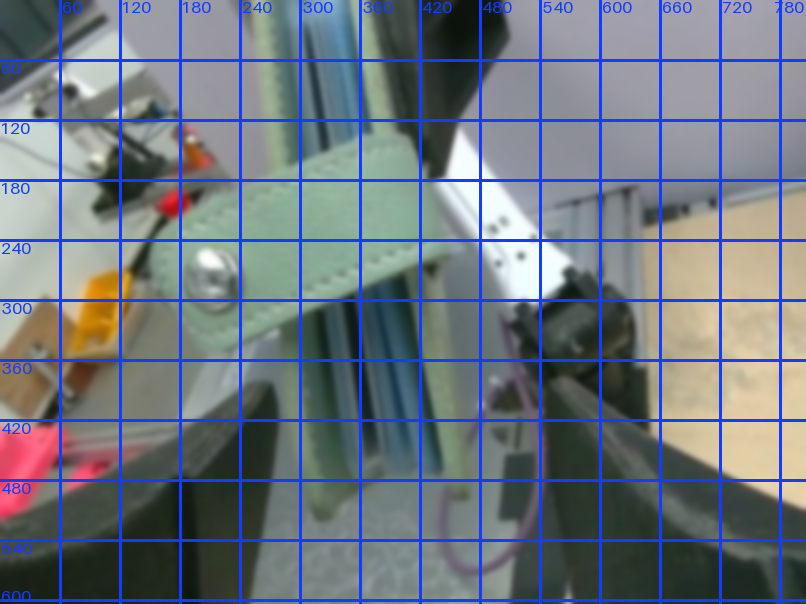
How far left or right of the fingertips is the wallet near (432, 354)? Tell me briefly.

The off-center distance of the wallet near (432, 354) from the gripper centerline is 0.4cm right.

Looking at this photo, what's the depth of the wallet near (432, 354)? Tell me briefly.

From the viewpoint of this photo, the wallet near (432, 354) is 12.1cm away.

